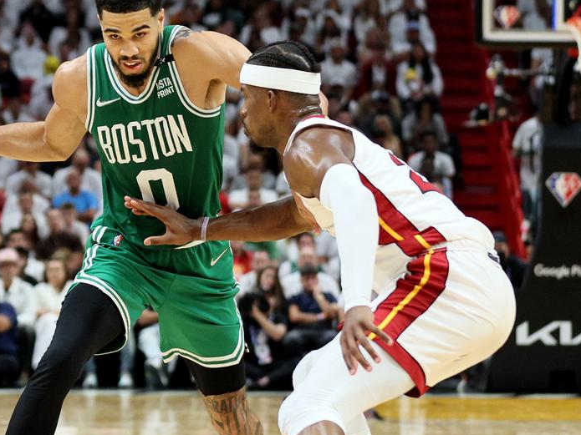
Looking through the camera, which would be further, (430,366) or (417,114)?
(417,114)

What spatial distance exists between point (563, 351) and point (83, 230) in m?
5.19

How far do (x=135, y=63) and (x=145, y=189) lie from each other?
1.62 feet

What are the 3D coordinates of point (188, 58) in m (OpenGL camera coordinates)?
(-0.38, 0.60, -4.59)

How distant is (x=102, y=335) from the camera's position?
4.30 meters

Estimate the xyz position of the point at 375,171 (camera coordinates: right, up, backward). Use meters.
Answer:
(0.26, 0.14, -3.71)

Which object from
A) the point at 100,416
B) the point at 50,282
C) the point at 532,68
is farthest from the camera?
the point at 532,68

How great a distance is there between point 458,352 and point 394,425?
4.74 meters

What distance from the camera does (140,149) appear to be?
4.61 metres

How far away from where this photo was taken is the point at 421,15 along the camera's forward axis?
17.3m

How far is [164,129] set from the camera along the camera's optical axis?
4.60m

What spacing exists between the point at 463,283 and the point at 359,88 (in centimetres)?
1275

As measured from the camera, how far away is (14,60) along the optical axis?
17048 millimetres

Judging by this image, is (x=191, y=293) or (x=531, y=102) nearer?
(x=191, y=293)

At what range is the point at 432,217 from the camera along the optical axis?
3720 mm

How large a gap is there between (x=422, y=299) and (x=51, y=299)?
331 inches

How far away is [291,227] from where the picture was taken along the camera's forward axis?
14.7 ft

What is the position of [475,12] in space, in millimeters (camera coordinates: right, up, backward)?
(1523, 1700, -10276)

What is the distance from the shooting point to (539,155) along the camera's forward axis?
422 inches

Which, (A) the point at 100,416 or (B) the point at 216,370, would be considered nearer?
(B) the point at 216,370

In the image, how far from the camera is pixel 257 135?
3925 millimetres

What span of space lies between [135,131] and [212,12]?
42.3ft

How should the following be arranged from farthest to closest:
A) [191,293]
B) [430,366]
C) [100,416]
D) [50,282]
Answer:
[50,282]
[100,416]
[191,293]
[430,366]
